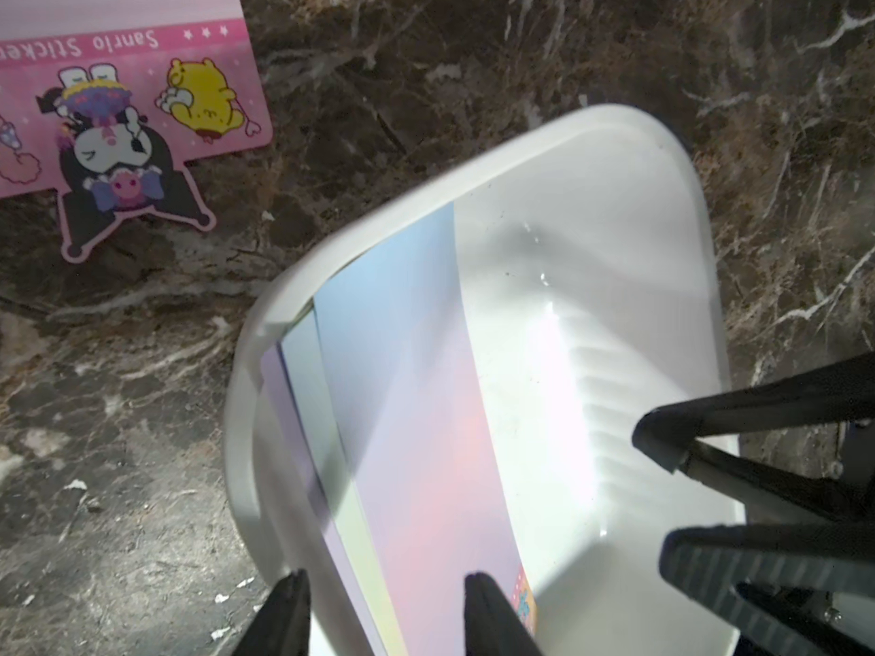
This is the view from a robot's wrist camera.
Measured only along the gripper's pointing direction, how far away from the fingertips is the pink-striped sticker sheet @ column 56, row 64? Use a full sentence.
The fingertips would draw level with the pink-striped sticker sheet @ column 56, row 64 after a forward move of 0.078 m.

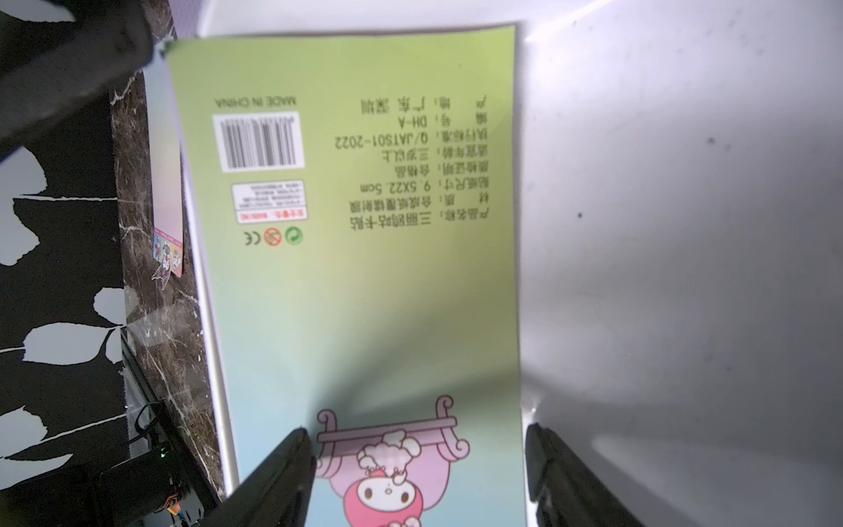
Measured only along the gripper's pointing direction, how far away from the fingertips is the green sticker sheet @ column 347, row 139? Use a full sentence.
The fingertips would draw level with the green sticker sheet @ column 347, row 139 after a forward move of 0.029 m.

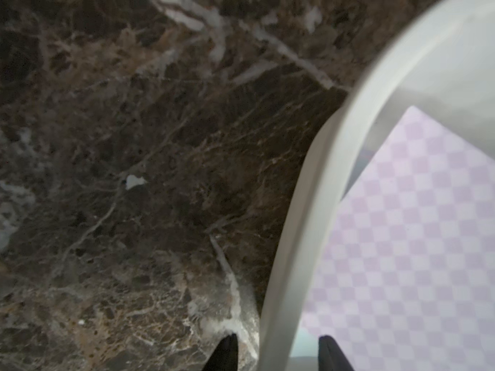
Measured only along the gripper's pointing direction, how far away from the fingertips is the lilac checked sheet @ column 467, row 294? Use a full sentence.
The fingertips would draw level with the lilac checked sheet @ column 467, row 294 after a forward move of 0.013 m.

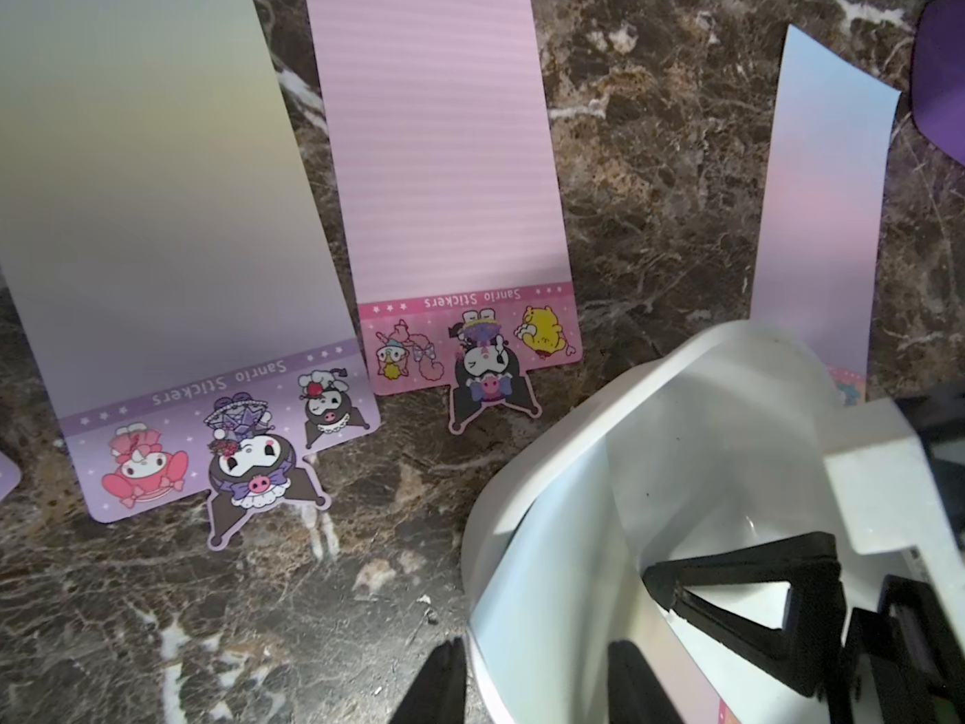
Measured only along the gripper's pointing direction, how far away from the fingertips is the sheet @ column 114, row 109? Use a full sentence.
The fingertips would draw level with the sheet @ column 114, row 109 after a forward move of 0.116 m.

